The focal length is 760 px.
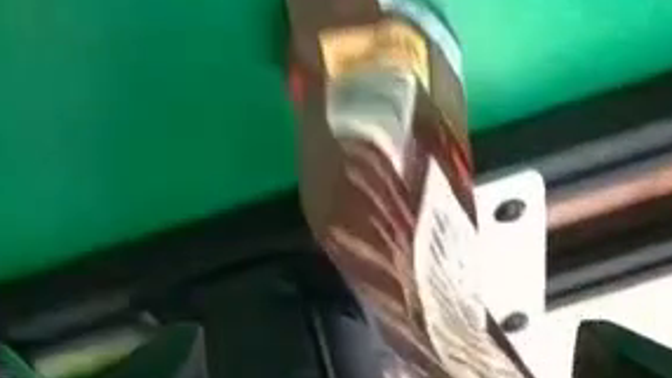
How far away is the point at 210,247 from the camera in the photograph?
20.7cm

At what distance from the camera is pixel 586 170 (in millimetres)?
206

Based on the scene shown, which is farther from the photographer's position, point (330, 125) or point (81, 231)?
point (81, 231)

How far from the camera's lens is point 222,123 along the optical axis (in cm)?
19.5

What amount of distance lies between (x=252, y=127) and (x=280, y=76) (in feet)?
0.054

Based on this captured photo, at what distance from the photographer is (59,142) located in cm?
19.0

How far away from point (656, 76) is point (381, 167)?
0.113m

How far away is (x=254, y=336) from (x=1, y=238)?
0.259 feet

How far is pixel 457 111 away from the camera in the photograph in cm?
16.7

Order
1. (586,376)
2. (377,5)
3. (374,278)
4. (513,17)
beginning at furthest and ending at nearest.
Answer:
(513,17)
(377,5)
(374,278)
(586,376)

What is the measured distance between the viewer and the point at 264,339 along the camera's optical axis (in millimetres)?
180

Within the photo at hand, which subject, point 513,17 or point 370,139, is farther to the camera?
point 513,17

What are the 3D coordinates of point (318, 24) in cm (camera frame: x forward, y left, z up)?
(16.3, 0.4, 3.4)

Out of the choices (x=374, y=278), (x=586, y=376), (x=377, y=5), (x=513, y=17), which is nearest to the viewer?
(x=586, y=376)

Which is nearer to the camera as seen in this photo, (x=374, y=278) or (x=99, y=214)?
(x=374, y=278)

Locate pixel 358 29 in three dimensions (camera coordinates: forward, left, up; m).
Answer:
(0.159, -0.005, 0.033)

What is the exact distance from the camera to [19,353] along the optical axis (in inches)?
8.28

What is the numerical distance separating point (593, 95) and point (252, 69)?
93 millimetres

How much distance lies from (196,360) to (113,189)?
0.115 m

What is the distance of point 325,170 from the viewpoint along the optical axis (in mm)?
134

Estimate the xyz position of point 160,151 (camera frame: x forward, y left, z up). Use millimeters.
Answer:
(197, 45, 9)

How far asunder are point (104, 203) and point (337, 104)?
3.60 inches

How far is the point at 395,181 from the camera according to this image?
13.4 centimetres
